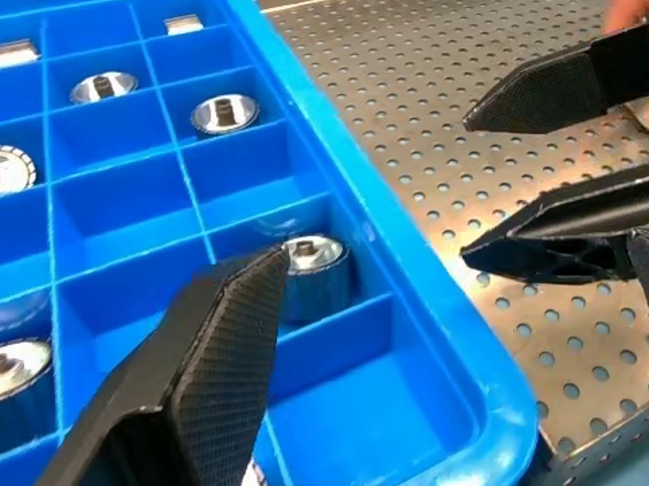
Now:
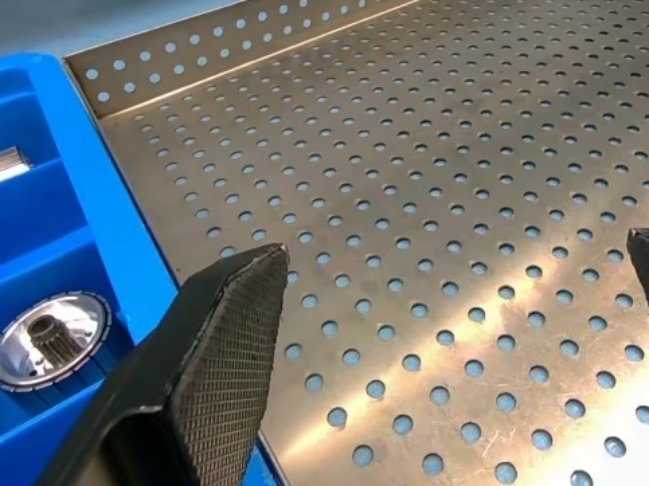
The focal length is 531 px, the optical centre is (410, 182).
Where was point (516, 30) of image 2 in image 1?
[544, 1]
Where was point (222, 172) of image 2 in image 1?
[309, 61]
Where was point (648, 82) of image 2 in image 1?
hidden
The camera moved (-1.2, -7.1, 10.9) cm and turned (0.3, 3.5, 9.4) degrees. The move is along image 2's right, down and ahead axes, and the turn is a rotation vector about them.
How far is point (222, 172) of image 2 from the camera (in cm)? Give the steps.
Same point in image 1: (309, 61)
Lens distortion: small
With the camera's turn undone = (309, 61) rotated by (-0.3, -3.5, -9.4) degrees = (257, 83)
Shift in y = 83 − 172 = -89 px
Pixels from centre = 83 − 182 = -99 px
Depth = (focal length × move down − pixels from centre × move ahead) ÷ shift = (531 × (-7.1) − (-99) × 10.9) ÷ (-89) = (-3770.1 − (-1079.1)) ÷ (-89) = -2691 ÷ (-89) = 30.2 cm
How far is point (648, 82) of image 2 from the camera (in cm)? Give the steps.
Same point in image 1: hidden, so can't triangulate
Depth ≈ 32.9 cm
